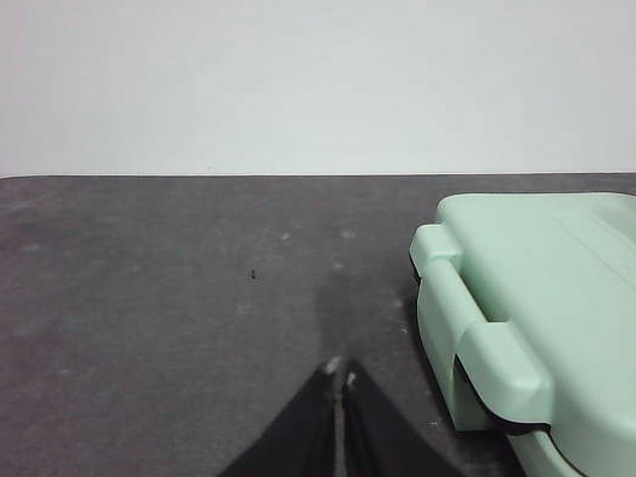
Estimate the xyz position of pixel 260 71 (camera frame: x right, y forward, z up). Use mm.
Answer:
(-71, 682, 206)

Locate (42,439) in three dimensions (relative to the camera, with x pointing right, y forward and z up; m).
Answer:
(-0.148, 0.301, -0.109)

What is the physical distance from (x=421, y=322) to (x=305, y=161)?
42.1cm

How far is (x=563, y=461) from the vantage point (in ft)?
0.710

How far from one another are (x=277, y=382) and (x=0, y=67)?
1.810 ft

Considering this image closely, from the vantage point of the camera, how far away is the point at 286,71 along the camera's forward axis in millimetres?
683

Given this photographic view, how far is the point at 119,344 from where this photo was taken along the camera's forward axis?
1.248 ft

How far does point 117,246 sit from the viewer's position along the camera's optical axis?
1.708ft

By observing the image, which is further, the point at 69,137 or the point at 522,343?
the point at 69,137

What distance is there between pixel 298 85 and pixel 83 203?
0.290 metres

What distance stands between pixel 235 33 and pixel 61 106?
0.752ft

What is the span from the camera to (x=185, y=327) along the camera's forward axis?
0.400m

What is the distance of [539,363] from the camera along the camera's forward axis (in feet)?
0.772

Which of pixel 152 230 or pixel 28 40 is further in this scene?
pixel 28 40

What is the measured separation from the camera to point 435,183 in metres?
0.707

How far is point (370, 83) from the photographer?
695 millimetres

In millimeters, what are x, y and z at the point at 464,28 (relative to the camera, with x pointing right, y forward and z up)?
(181, 674, 260)

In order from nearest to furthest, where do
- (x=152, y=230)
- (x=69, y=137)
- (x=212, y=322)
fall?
(x=212, y=322)
(x=152, y=230)
(x=69, y=137)

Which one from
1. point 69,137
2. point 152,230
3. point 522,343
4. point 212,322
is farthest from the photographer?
point 69,137

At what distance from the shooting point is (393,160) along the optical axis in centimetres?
73.9

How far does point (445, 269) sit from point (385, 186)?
0.370 metres

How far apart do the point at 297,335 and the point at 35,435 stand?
168mm
